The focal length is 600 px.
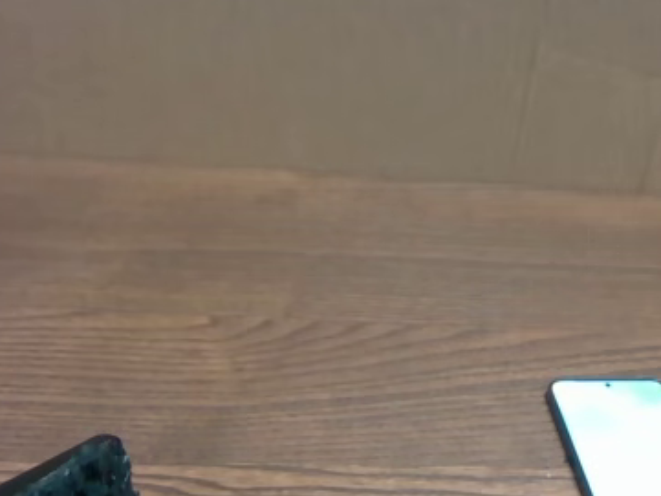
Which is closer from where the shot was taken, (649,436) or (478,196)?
(649,436)

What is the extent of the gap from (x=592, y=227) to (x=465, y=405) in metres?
0.28

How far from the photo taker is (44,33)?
1.968 ft

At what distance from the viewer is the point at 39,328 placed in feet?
1.34

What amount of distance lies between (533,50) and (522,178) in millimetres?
133

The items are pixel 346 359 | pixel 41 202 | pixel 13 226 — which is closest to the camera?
pixel 346 359

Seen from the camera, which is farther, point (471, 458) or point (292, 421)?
point (292, 421)

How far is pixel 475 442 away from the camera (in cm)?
31.5

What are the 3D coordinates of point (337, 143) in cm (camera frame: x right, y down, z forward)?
(1.0, -10.7, 62.1)

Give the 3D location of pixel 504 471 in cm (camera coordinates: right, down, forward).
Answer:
(9.1, 11.7, 29.7)

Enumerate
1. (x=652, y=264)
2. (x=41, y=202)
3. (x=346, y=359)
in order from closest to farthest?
(x=346, y=359) < (x=652, y=264) < (x=41, y=202)

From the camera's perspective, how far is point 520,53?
56.1 cm

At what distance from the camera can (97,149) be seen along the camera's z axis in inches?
25.52

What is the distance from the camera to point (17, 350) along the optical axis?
1.272 ft

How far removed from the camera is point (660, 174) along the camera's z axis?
0.60 meters

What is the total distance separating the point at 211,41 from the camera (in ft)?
1.93

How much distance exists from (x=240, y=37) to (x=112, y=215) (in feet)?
0.66

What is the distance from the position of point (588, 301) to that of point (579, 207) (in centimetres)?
17.6

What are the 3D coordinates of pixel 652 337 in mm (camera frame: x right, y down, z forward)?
(229, 64, 392)

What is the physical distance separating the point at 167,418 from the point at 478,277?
0.815ft

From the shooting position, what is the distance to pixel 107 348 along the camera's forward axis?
1.273 feet

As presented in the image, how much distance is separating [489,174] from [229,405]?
395 millimetres

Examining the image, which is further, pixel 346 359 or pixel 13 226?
pixel 13 226
